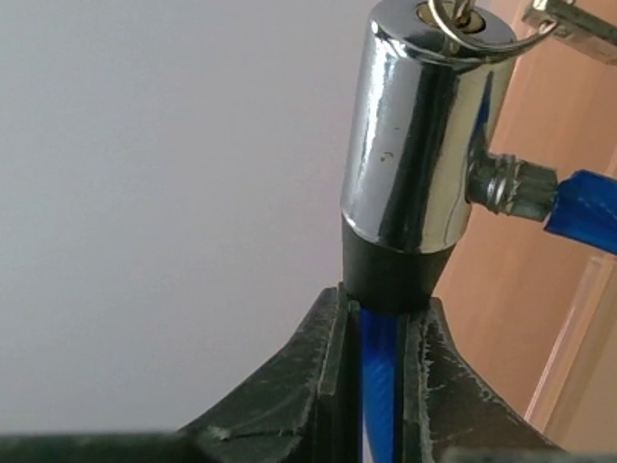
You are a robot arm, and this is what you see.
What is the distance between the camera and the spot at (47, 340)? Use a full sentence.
The distance between the lens and the spot at (47, 340) is 666 mm.
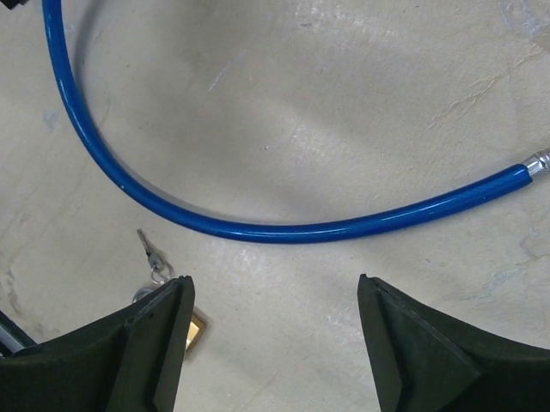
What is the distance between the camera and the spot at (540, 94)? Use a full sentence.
The distance between the lens and the spot at (540, 94) is 183 mm.
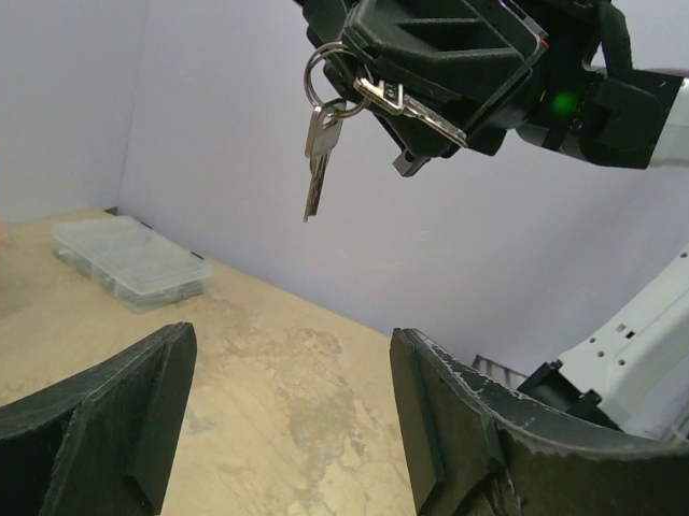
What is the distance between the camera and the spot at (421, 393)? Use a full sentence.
The distance between the lens and the spot at (421, 393) is 110 mm.
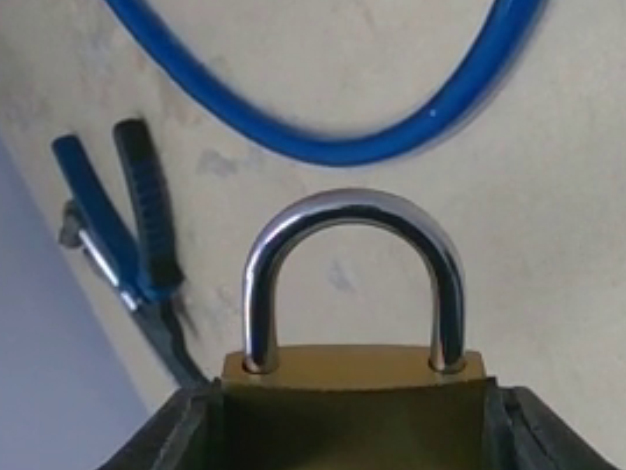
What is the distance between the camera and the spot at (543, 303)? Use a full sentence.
The distance between the lens and the spot at (543, 303) is 353 mm.
